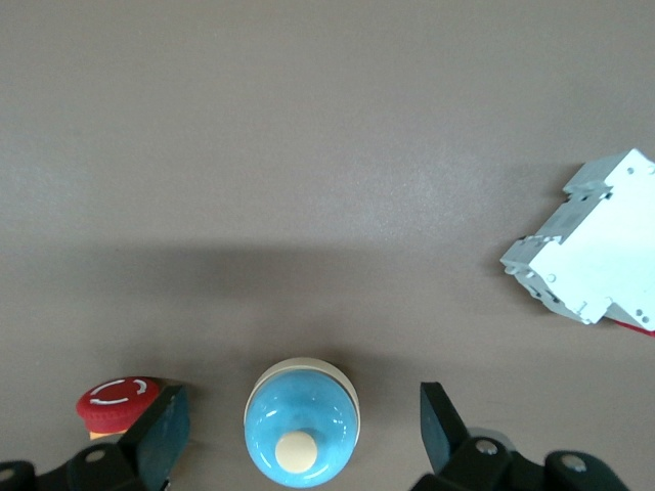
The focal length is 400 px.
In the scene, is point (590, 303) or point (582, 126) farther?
point (582, 126)

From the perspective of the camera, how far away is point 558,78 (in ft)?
0.703

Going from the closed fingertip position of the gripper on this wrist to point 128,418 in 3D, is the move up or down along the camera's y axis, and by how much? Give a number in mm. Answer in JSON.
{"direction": "down", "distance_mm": 26}

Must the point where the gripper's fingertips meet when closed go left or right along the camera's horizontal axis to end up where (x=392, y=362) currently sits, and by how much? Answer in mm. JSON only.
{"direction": "right", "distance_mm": 46}

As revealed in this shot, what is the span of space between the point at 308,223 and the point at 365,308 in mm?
57

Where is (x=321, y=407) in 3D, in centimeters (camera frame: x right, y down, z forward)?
(-0.4, 7.8, 19.2)

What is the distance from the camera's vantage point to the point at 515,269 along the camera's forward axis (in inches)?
8.07

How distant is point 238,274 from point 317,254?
0.046 meters

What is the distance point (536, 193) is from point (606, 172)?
35 mm

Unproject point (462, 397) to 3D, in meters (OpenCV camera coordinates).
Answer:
(0.075, 0.085, 0.222)

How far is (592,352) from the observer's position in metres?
0.220

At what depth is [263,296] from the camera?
222 millimetres

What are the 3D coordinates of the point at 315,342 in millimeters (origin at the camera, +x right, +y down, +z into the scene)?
(-8, 54, 223)

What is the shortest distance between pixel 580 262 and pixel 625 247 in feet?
0.072

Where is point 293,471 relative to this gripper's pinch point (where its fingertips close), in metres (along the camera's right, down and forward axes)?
(-0.006, 0.046, 0.022)

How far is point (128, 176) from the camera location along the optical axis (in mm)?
221

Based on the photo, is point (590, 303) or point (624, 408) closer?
point (590, 303)

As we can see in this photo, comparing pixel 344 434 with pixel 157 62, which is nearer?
pixel 344 434

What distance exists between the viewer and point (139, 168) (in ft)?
0.724

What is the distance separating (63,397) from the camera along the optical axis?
0.743ft

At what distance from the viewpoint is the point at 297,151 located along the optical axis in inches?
8.61

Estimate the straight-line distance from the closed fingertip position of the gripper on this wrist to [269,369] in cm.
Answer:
6.3

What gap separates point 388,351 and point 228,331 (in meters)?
0.091

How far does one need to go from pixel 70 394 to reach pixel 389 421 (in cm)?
18.4

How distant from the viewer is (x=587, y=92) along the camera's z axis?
0.214 meters
